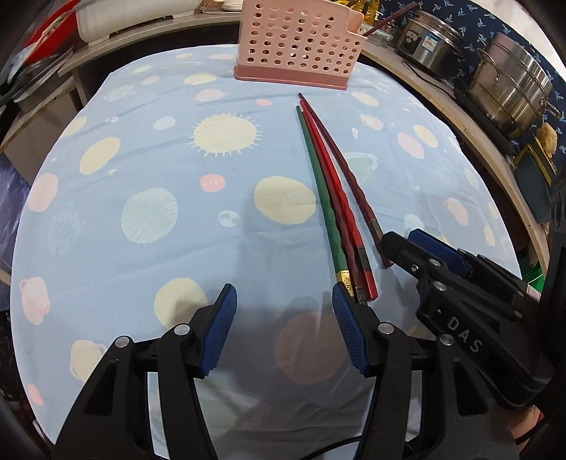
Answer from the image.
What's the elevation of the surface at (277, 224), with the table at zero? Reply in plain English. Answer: It's 0.000 m up.
